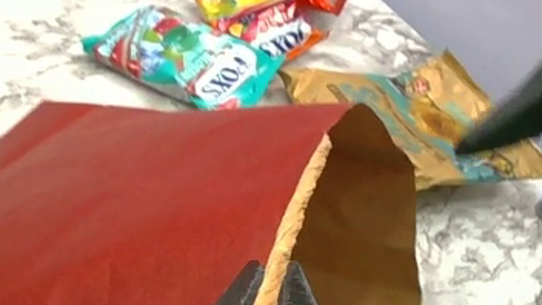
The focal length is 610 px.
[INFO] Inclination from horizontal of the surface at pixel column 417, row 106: 11°
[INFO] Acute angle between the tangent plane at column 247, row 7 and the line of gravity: 68°
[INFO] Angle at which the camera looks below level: 41°
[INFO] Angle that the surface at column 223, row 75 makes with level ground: 6°
